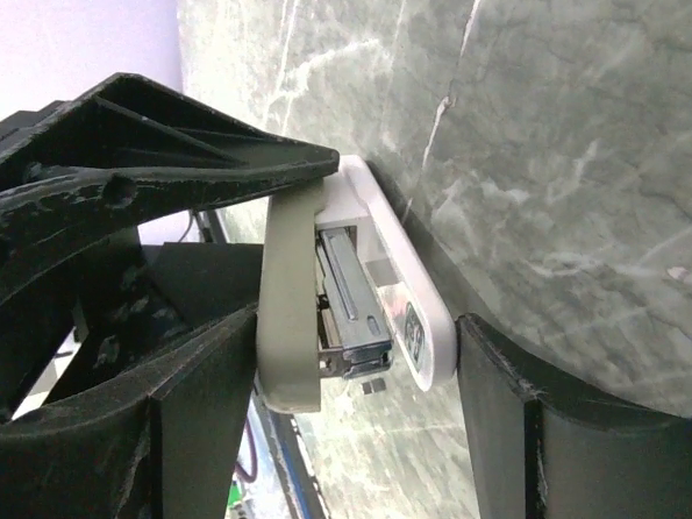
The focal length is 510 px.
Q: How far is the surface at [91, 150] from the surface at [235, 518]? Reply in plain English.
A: Between the surface at [91, 150] and the surface at [235, 518], the distance is 33 inches.
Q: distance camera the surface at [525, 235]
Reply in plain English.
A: By my estimate, the surface at [525, 235] is 5 inches from the camera.
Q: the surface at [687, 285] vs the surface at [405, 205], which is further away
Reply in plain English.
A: When the surface at [687, 285] and the surface at [405, 205] are compared by camera distance, the farther is the surface at [405, 205].
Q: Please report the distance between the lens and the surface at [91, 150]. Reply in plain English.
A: Measured from the camera, the surface at [91, 150] is 6 inches away.
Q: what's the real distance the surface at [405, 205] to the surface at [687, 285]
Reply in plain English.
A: Going straight from the surface at [405, 205] to the surface at [687, 285] covers 4 inches.
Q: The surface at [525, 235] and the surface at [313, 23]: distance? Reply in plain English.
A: The actual distance between the surface at [525, 235] and the surface at [313, 23] is close to 6 inches.
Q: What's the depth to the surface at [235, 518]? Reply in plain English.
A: The distance from the camera to the surface at [235, 518] is 33 inches.
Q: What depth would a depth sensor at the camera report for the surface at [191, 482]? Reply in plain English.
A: The camera sees the surface at [191, 482] at a depth of 4 inches.
